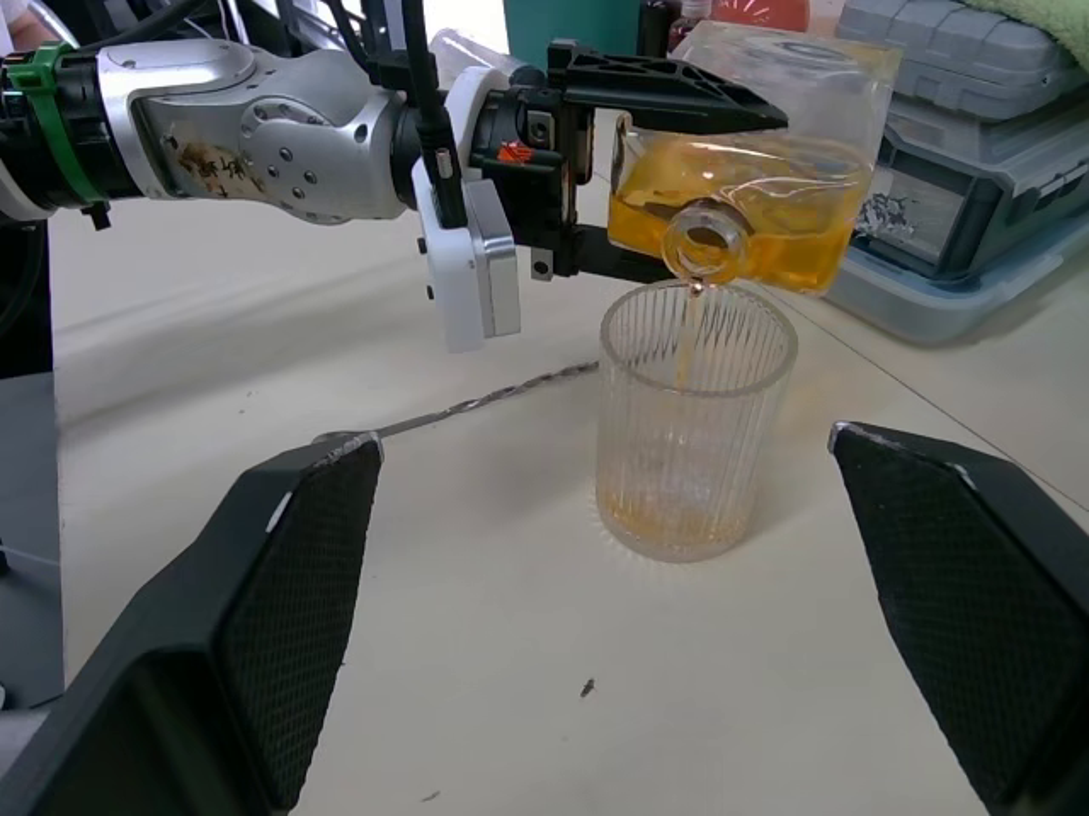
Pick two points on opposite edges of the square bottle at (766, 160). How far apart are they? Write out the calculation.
Physical span ≈ 8.8 cm
Endpoints: (617, 138), (871, 176)
Span in pixels = √((871 − 617)² + (176 − 138)²) = 257 px
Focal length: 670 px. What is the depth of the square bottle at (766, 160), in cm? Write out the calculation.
Depth = focal length × physical span ÷ span in pixels = 670 × 8.8 ÷ 257 = 22.9 cm
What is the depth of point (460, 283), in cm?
20.5
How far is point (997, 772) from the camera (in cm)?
6.8
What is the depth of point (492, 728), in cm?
22.2
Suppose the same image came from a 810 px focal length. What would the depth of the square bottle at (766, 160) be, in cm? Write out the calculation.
Depth = focal length × physical span ÷ span in pixels = 810 × 8.8 ÷ 257 = 27.7 cm
